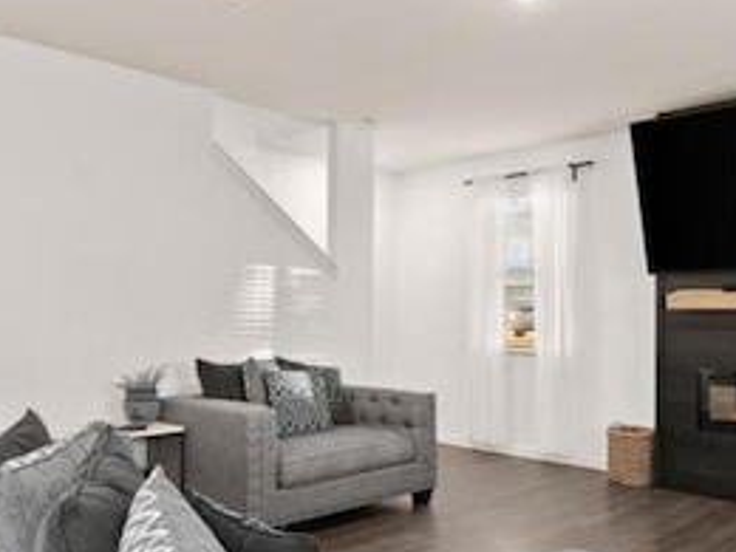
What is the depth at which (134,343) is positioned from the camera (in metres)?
4.34

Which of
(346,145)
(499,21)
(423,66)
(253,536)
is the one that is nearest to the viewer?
(253,536)

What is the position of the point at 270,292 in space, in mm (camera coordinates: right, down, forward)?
(-650, 120, 5064)

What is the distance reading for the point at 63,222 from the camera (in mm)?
4050

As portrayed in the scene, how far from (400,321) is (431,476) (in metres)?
2.81

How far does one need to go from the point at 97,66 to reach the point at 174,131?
0.55m

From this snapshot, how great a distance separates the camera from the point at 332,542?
3783 millimetres

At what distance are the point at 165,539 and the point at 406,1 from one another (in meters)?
2.80

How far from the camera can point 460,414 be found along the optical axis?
21.7 feet

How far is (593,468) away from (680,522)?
147cm

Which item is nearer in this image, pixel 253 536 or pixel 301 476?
pixel 253 536

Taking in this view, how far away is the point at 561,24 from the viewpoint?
3.59 m

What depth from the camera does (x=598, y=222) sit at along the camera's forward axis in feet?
18.8

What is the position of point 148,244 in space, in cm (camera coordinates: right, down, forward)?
(-127, -17, 441)

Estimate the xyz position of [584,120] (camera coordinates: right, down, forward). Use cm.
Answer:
(153, -109, 534)

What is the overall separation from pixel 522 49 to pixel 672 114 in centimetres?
141

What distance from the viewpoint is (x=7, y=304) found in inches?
151

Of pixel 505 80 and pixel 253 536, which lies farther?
pixel 505 80

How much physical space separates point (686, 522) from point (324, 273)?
2819 millimetres

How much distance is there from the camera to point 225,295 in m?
4.79

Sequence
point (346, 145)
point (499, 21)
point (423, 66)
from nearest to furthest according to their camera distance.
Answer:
point (499, 21)
point (423, 66)
point (346, 145)

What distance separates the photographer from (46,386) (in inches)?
156
